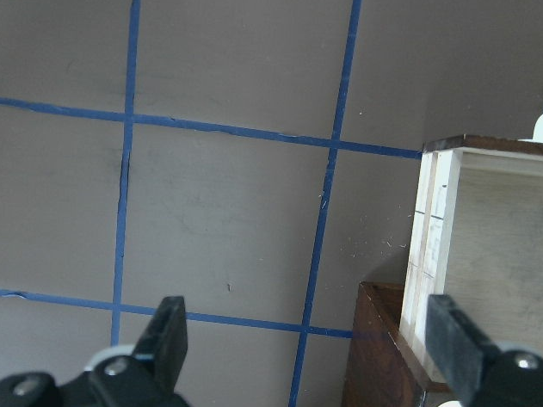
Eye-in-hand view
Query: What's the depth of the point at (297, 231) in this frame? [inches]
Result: 19.2 in
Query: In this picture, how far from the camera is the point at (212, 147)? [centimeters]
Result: 47.1 cm
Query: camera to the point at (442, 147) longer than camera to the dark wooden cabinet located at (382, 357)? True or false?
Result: false
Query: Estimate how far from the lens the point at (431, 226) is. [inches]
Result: 13.3 in
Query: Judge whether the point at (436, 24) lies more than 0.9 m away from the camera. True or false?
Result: false
